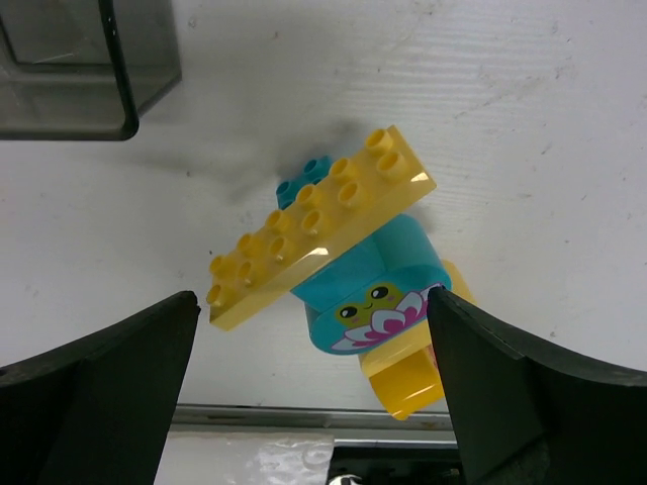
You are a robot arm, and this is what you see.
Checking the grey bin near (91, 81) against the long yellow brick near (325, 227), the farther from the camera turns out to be the grey bin.
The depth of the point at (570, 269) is 230 mm.
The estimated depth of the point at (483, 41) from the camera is 162 mm.
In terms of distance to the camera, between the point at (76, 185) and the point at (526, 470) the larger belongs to the point at (76, 185).
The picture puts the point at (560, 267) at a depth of 229 mm.
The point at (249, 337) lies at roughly 248 mm from the camera.
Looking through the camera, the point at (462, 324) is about 111 mm away.
